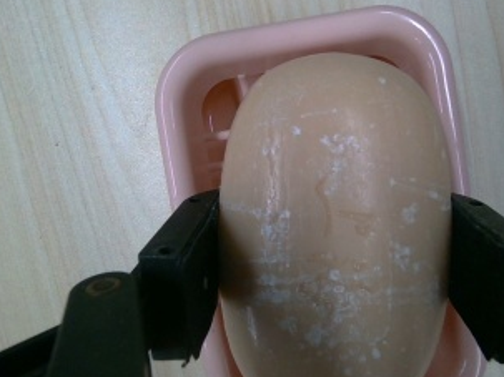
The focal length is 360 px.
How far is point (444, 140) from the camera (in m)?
0.083
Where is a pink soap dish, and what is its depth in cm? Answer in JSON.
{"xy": [220, 63], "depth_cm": 9.5}
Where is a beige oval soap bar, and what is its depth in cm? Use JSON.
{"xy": [336, 176], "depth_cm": 7.2}
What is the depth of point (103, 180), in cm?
13.5
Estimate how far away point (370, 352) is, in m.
0.073
